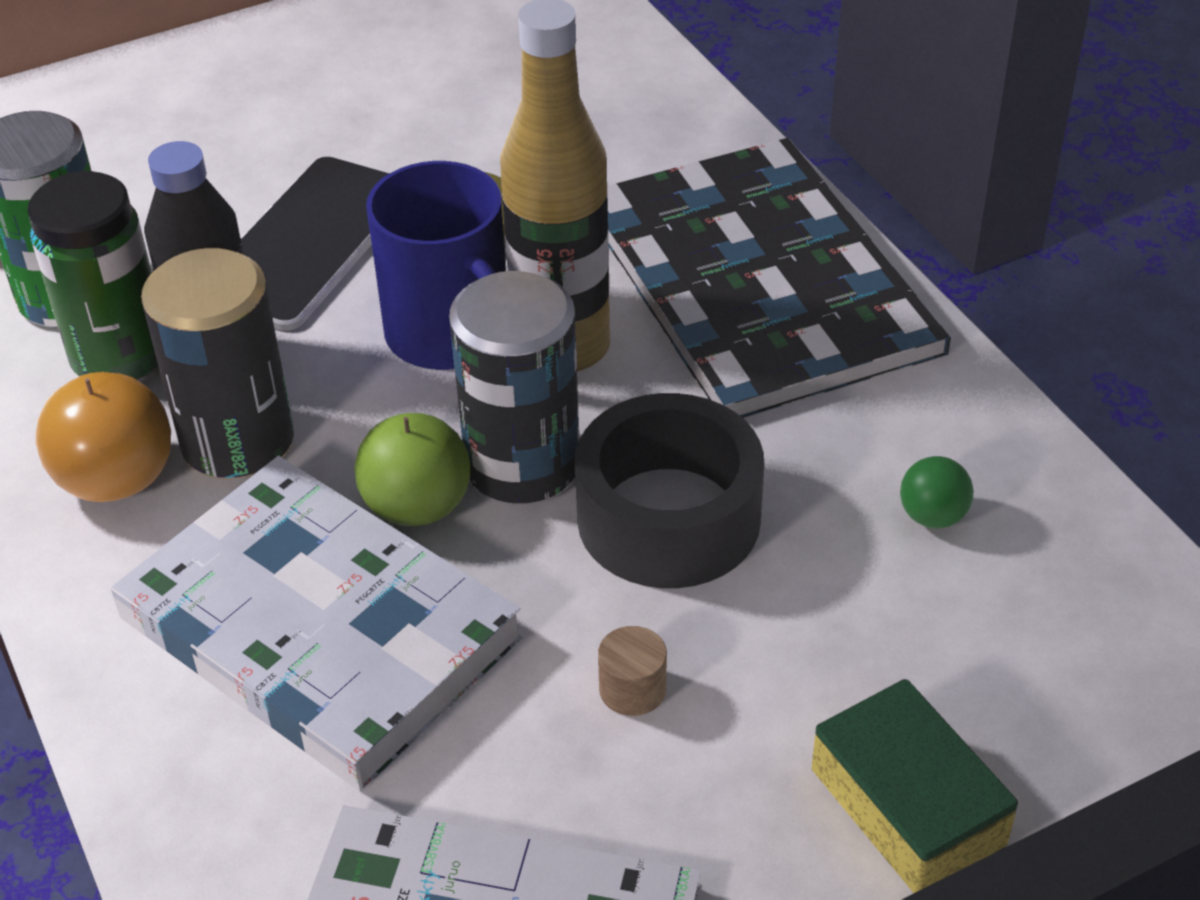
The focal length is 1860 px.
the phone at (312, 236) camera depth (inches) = 47
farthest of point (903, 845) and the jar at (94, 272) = jar at (94, 272)
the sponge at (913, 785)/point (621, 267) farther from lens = point (621, 267)
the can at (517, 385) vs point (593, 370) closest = can at (517, 385)
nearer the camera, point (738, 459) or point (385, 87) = point (738, 459)
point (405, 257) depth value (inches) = 42
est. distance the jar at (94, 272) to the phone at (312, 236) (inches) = 7
